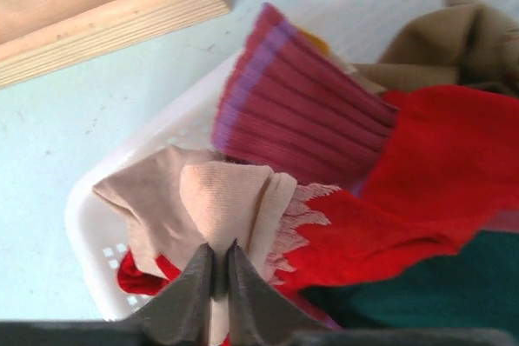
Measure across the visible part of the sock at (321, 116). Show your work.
Real size ≈ 9.4 cm
Edges: (233, 72), (381, 147)
Apparent size = √((381 − 233)² + (147 − 72)²) = 166 px
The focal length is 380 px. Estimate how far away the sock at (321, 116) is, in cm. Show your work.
Distance from the camera = focal length × real size / apparent size = 380 × 9.4 / 166 = 21.5 cm
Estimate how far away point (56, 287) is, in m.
0.421
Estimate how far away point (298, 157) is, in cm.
21.3
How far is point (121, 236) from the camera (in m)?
0.302
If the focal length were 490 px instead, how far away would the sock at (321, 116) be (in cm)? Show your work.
Distance from the camera = focal length × real size / apparent size = 490 × 9.4 / 166 = 27.7 cm
